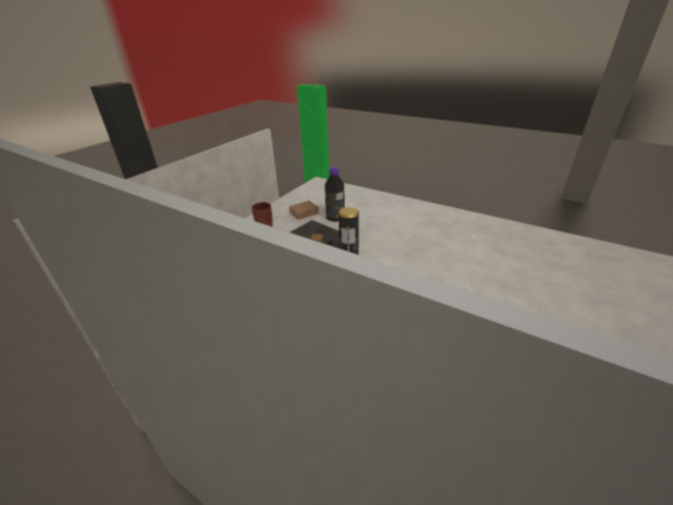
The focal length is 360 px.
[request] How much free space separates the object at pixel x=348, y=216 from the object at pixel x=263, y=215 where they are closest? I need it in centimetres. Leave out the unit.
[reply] 23.1
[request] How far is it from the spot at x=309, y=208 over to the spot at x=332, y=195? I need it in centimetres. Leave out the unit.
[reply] 11.1
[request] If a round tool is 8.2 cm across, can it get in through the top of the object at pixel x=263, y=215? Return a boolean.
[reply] False
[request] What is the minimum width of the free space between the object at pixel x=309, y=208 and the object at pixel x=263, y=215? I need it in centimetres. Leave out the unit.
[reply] 9.0
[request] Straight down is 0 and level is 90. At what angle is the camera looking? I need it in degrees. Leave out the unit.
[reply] 56
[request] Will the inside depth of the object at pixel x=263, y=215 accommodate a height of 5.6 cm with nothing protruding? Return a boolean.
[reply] True
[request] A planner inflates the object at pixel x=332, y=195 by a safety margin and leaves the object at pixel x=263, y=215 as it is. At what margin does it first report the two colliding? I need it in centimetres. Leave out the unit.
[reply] 17.0
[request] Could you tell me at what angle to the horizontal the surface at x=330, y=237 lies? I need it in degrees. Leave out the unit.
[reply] 1
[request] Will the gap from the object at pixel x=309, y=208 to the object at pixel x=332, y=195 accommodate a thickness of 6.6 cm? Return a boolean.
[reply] False
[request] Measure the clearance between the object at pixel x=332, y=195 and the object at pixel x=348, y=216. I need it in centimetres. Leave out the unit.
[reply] 16.5
